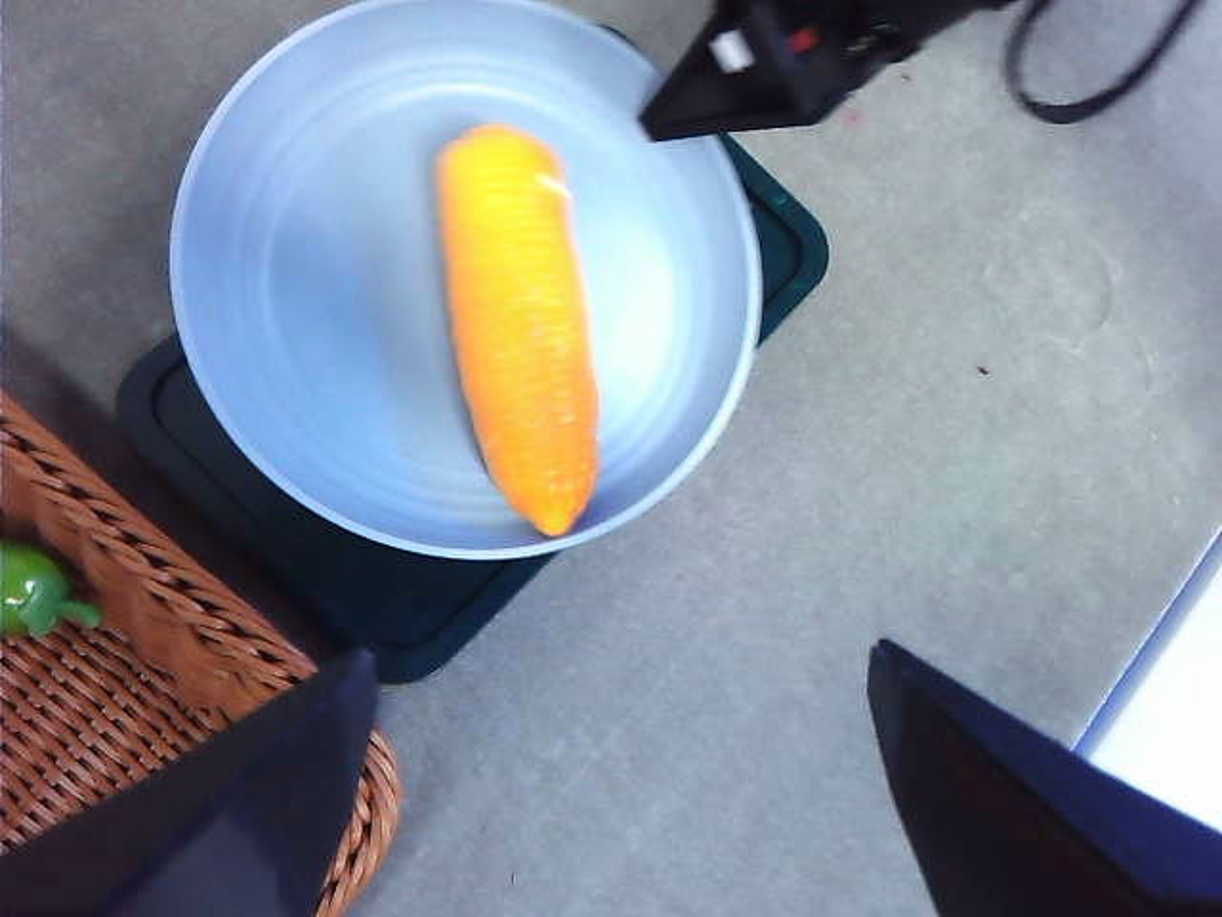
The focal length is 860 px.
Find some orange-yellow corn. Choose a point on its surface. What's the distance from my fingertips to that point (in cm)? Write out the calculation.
Where the fingertips would meet: at (632, 668), depth ≈ 12.3 cm
Orange-yellow corn: at (518, 321), depth ≈ 29.4 cm
Ahead = object depth - fingertip depth = 29.4 - 12.3 = 17.1 cm
Right of the fingertips ≈ -3.7 cm
Down from the fingertips ≈ -7.6 cm
Total distance = √(ahead² + right² + down²) = √(17.1² + (-3.7)² + (-7.6)²) = 19.1 cm
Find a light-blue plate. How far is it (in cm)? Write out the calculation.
Location: (289, 268)
Opposite edges: (170, 279), (760, 279)
Size in pixels = 760 - 170 = 590 px
Physical size ≈ 20.5 cm
Depth = focal length · physical size / size in pixels = 860 · 20.5 / 590 = 29.9 cm
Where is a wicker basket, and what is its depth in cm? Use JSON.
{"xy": [96, 709], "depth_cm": 29.9}
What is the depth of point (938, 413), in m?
0.388
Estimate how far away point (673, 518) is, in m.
0.356
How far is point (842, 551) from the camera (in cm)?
36.6
